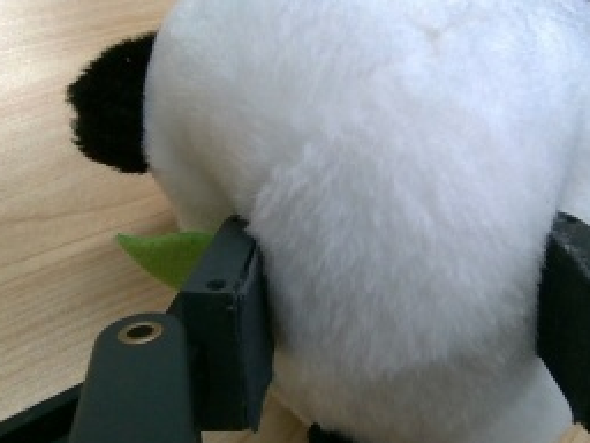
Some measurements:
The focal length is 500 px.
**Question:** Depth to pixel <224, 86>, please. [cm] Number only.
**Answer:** 9.0

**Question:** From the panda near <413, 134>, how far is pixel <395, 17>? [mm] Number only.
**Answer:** 24

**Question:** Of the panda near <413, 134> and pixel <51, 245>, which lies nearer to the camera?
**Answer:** panda near <413, 134>

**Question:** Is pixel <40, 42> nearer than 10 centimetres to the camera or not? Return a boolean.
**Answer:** False

